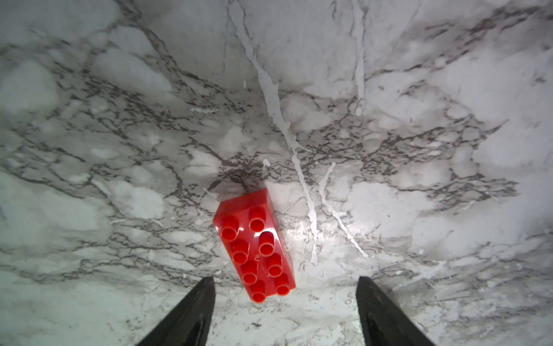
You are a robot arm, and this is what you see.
Query: Who's farther from the camera here, the spot at pixel (x=291, y=90) or the spot at pixel (x=460, y=225)?
(A) the spot at pixel (x=291, y=90)
(B) the spot at pixel (x=460, y=225)
Result: B
Query: Which of these is closer to the viewer: the spot at pixel (x=351, y=265) or the spot at pixel (x=89, y=210)?
(A) the spot at pixel (x=89, y=210)
(B) the spot at pixel (x=351, y=265)
Result: A
Query: The spot at pixel (x=322, y=70) is how far from the camera?
(A) 2.6 inches
(B) 1.7 inches
(C) 3.9 inches
(D) 1.2 inches
Result: C
Query: Is the spot at pixel (x=384, y=263) farther from the camera than the spot at pixel (x=199, y=89)?
(A) Yes
(B) No
Result: A
